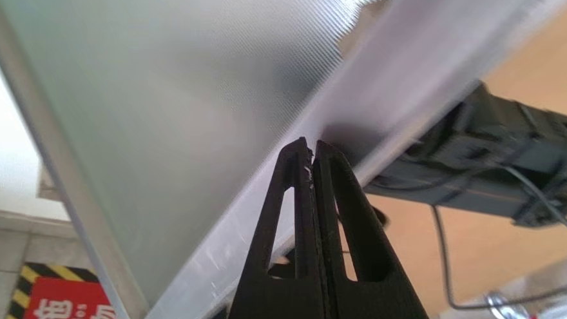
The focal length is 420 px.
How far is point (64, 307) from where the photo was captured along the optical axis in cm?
135.9

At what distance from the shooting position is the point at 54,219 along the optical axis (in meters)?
1.47

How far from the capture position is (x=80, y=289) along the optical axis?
1421 millimetres

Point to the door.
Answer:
[195,96]

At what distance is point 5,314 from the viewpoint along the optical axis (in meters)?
1.27

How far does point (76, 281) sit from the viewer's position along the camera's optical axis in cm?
143.3

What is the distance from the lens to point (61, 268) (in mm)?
1438

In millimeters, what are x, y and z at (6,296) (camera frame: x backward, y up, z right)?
(-1297, -438, -891)

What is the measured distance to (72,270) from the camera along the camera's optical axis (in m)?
1.45

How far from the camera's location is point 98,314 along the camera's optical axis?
54.98 inches
